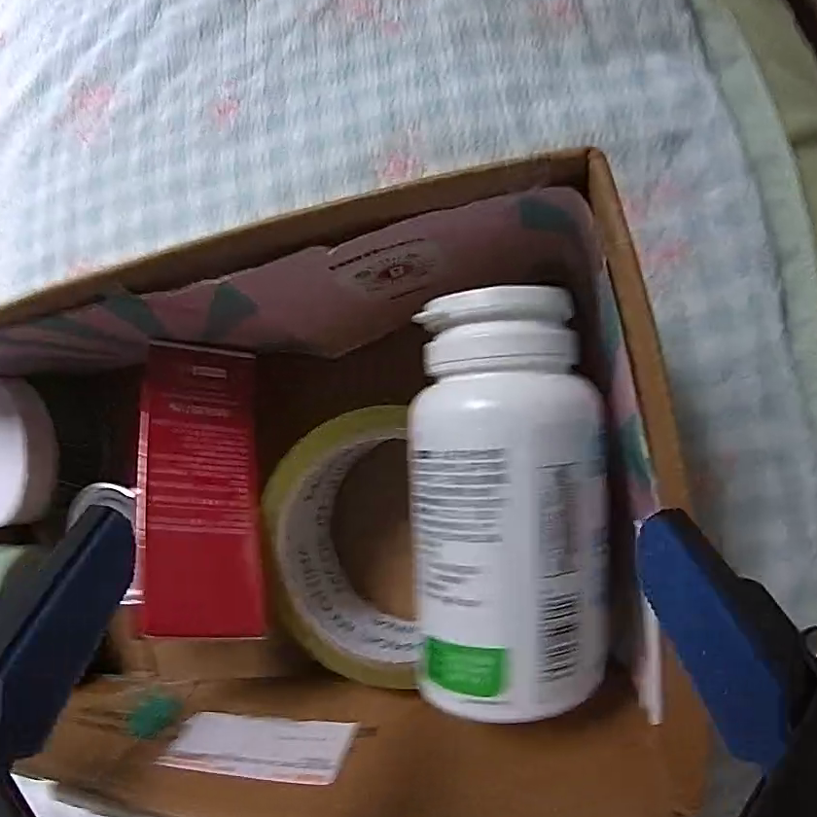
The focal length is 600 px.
### From this photo, how wide is the white bottle, in inches? Reply in plain English.
In reality, the white bottle is 1.8 inches wide.

### For this image, determine the depth of the white bottle. I need it in inches. Reply in plain English.
The camera sees the white bottle at a depth of 5.1 inches.

